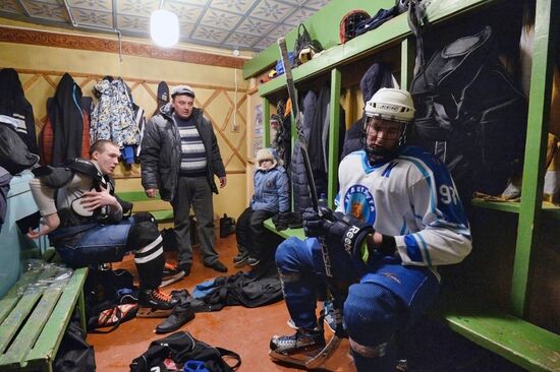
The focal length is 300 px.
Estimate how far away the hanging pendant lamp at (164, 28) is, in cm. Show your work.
Endpoints: (164, 9), (164, 47)
Physical size ≈ 28.1 cm
Apparent size = 47 - 9 = 38 px
Distance from the camera = focal length · physical size / apparent size = 300 · 28.1 / 38 = 221.8 cm
